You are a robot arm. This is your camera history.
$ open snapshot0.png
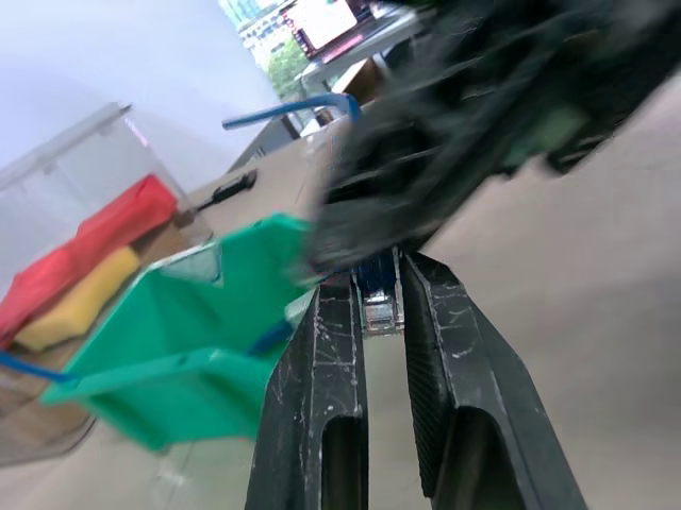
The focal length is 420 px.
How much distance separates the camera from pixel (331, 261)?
about 8.0 centimeters
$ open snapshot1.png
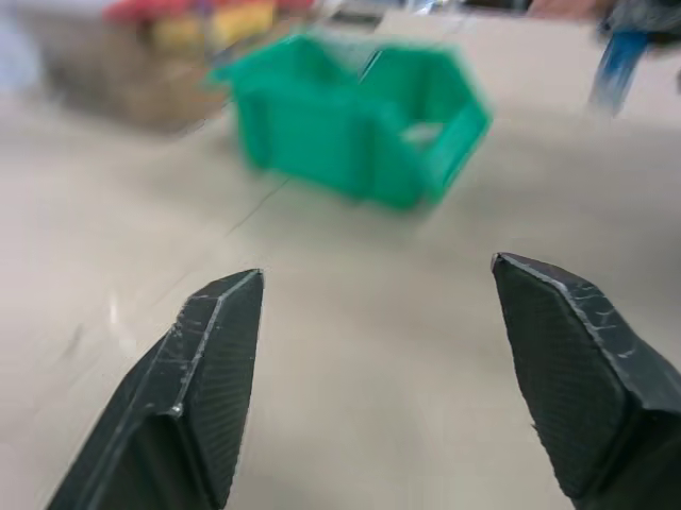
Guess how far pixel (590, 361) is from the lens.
about 6.3 centimeters
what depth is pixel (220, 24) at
about 37.7 centimeters
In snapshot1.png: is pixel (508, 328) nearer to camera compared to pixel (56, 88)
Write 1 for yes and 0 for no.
1
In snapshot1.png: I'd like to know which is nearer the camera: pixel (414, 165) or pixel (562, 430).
pixel (562, 430)
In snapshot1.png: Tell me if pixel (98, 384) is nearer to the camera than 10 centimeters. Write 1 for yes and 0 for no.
0
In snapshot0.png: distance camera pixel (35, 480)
about 32.0 centimeters
